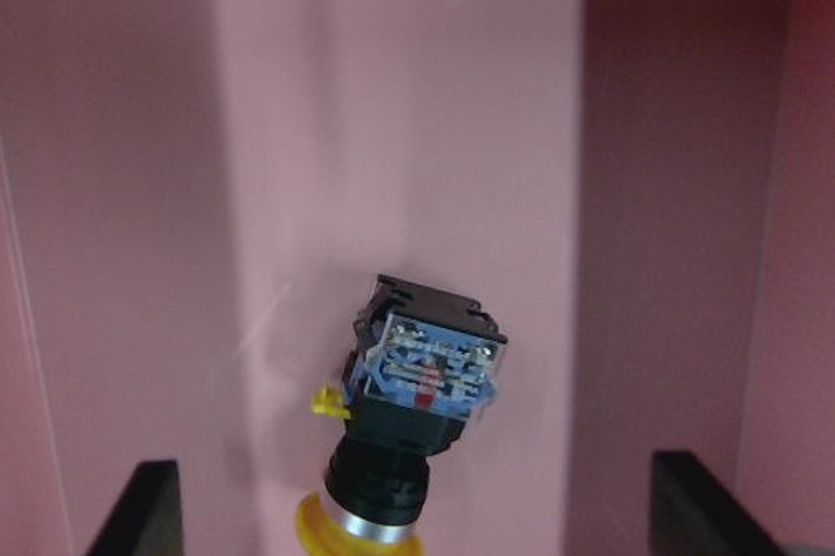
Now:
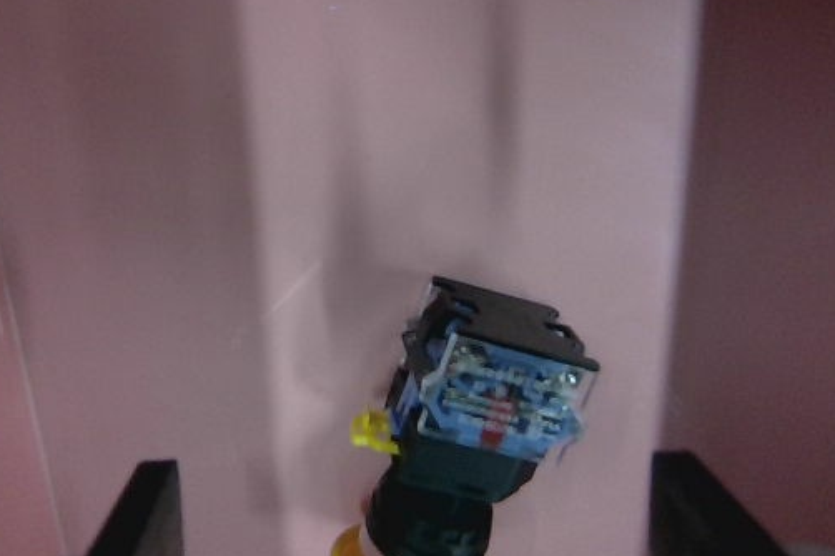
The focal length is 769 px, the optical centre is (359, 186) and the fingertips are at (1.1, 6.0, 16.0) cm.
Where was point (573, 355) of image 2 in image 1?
[487, 331]
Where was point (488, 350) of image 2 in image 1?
[418, 327]
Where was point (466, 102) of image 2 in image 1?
[399, 131]
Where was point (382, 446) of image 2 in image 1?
[337, 413]
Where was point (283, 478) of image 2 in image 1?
[256, 451]
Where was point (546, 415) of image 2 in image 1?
[467, 381]
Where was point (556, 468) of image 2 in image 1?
[477, 427]
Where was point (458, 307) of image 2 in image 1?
[396, 296]
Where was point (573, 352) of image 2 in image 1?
[488, 329]
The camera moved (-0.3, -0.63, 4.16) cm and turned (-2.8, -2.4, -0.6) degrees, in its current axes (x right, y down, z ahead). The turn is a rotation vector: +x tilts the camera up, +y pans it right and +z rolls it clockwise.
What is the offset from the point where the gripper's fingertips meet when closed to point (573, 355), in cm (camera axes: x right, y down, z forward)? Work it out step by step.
Same point in image 1: (487, 331)
Lens distortion: small
Without the rotation = (487, 331) rotated by (2.8, 2.4, 0.6) degrees = (518, 295)
Shift in y = 295 - 355 = -60 px
Pixels from centre = 295 - 186 = 109 px
Depth = (focal length · move down - pixels from centre · move ahead) / shift = (769 · (-0.63) - 109 · 4.16) / (-60) = (-484.47 - 453.44) / (-60) = -937.91 / (-60) = 15.6 cm
Right of the camera = (x - centre x) · depth / focal length = (573 - 359) · 15.6 / 769 = 4.3 cm
Down from the camera = (y - centre y) · depth / focal length = (355 - 186) · 15.6 / 769 = 3.4 cm
Offset = (right, down, depth) - fingertips = (4.3, 3.4, 15.6) - (1.1, 6.0, 16.0) = (3.2, -2.6, -0.4) cm
Between the fingers? no
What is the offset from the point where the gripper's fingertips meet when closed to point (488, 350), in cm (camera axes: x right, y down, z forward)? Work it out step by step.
Same point in image 1: (418, 327)
Lens distortion: small
Without the rotation = (418, 327) rotated by (2.8, 2.4, 0.6) degrees = (449, 290)
Shift in y = 290 - 350 = -60 px
Pixels from centre = 290 - 186 = 104 px
Depth = (focal length · move down - pixels from centre · move ahead) / shift = (769 · (-0.63) - 104 · 4.16) / (-60) = (-484.47 - 432.64) / (-60) = -917.11 / (-60) = 15.3 cm
Right of the camera = (x - centre x) · depth / focal length = (488 - 359) · 15.3 / 769 = 2.6 cm
Down from the camera = (y - centre y) · depth / focal length = (350 - 186) · 15.3 / 769 = 3.3 cm
Offset = (right, down, depth) - fingertips = (2.6, 3.3, 15.3) - (1.1, 6.0, 16.0) = (1.5, -2.7, -0.7) cm
Between the fingers? no
